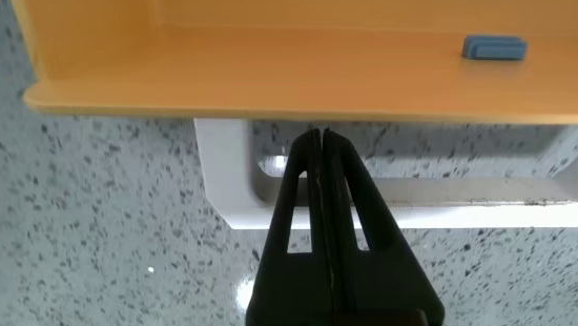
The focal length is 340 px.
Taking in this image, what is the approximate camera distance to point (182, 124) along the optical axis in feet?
0.428

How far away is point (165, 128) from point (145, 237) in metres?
0.057

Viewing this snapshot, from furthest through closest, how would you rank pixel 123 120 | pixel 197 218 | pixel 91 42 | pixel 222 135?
1. pixel 197 218
2. pixel 123 120
3. pixel 222 135
4. pixel 91 42

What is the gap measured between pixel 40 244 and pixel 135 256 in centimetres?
4.2

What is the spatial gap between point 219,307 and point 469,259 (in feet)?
0.440

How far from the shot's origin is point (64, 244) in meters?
0.158

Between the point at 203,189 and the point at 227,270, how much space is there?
0.161 ft

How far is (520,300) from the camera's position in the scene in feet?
0.631

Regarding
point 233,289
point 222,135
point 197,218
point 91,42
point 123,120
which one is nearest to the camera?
point 91,42

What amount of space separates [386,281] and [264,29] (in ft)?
0.287

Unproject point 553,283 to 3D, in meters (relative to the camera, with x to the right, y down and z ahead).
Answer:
(0.147, 0.067, 0.186)

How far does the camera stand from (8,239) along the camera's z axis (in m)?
0.155

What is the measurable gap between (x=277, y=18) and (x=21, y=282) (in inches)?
6.95

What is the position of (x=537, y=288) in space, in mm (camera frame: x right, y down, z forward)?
(139, 70, 188)

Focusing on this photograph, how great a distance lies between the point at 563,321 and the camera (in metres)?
0.204

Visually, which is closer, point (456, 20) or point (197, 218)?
point (456, 20)

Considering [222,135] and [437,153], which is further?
[437,153]

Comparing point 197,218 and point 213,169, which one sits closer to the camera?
point 213,169

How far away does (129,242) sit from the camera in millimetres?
159

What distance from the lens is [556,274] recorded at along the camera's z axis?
0.600 feet

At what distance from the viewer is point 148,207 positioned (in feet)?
0.489

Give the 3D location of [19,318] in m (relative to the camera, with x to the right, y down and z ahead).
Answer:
(-0.143, 0.082, 0.181)

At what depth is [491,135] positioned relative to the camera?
138 millimetres
